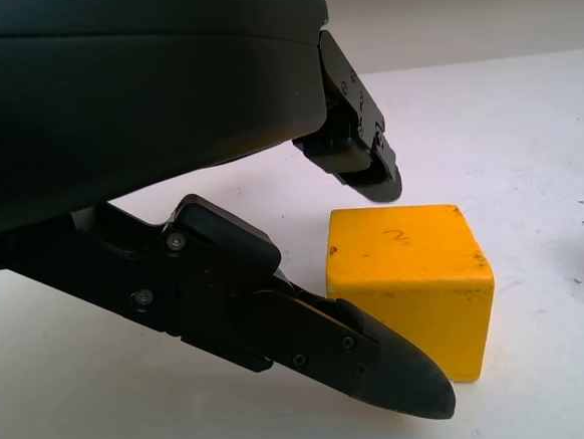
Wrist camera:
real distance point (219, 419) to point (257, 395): 1.8 centimetres
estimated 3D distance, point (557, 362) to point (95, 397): 19.8 centimetres
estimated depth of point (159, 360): 18.7 centimetres
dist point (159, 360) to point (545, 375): 16.7 centimetres
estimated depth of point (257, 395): 16.7 centimetres
